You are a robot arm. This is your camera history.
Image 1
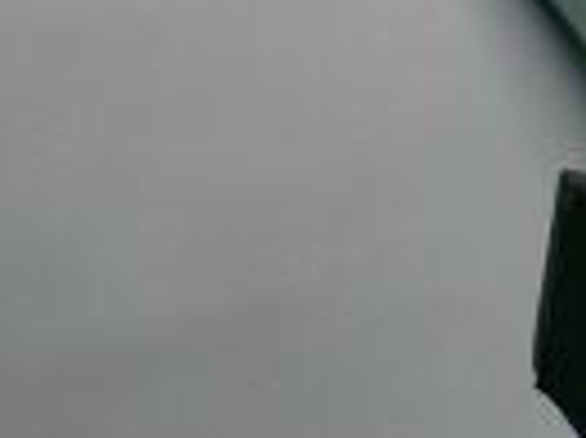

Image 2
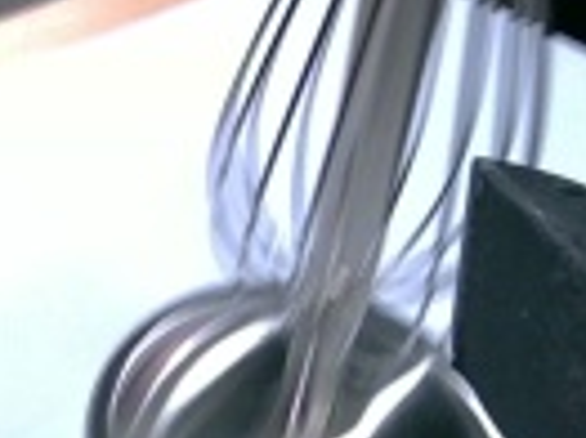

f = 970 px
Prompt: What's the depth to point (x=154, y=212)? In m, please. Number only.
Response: 0.429

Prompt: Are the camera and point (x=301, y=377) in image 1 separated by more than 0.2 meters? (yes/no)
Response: No.

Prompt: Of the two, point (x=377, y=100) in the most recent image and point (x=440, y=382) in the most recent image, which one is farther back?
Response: point (x=440, y=382) in the most recent image

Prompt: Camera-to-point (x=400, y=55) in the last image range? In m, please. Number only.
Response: 0.253

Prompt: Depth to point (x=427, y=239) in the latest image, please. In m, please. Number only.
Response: 0.443

